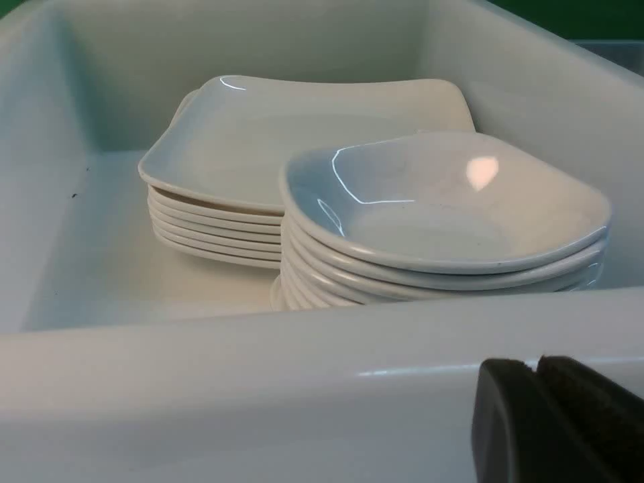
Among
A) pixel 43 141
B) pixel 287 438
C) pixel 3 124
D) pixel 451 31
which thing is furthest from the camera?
pixel 451 31

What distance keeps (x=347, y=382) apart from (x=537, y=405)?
0.162 ft

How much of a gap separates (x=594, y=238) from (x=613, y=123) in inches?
6.58

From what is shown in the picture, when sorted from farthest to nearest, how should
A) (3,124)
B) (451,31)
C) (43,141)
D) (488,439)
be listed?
(451,31), (43,141), (3,124), (488,439)

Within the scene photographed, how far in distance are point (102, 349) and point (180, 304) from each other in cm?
25.3

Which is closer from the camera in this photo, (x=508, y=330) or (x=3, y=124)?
(x=508, y=330)

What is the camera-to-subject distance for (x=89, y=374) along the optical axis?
0.440 ft

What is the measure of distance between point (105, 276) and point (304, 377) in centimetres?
31.2

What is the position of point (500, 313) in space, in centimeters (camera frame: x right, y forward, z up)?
(4.6, 15.8, -1.9)

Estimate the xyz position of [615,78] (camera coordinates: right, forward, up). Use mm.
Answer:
(166, 354, 92)

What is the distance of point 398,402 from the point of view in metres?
0.140

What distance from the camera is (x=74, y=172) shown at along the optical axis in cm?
52.7

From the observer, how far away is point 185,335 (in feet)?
0.477

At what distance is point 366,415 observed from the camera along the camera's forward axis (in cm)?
14.0

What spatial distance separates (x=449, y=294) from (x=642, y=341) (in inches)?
2.63

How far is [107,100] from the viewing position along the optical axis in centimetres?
57.0

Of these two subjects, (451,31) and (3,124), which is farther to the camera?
(451,31)

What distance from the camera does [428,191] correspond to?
0.281m

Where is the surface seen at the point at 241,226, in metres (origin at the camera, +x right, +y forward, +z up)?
(-0.050, 0.375, 0.009)

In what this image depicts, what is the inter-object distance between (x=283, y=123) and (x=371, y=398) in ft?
1.180

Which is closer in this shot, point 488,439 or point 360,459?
point 488,439

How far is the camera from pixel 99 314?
37.8 cm

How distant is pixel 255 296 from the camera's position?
0.401 m
